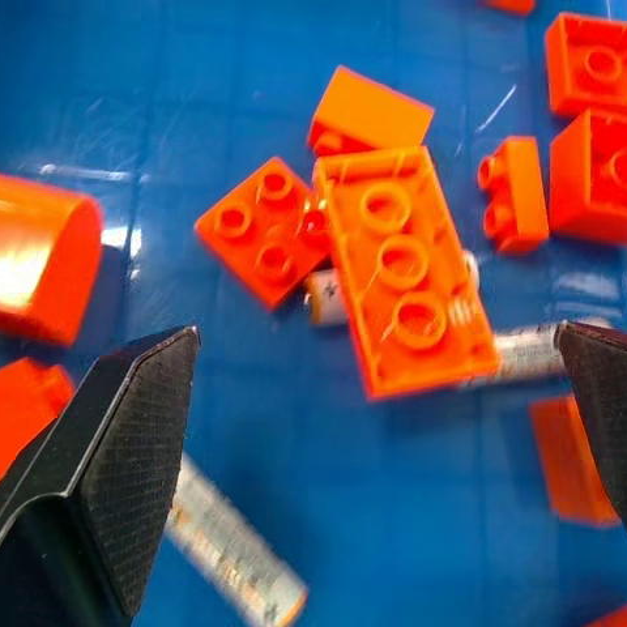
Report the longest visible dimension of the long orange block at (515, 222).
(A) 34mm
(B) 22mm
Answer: (A)
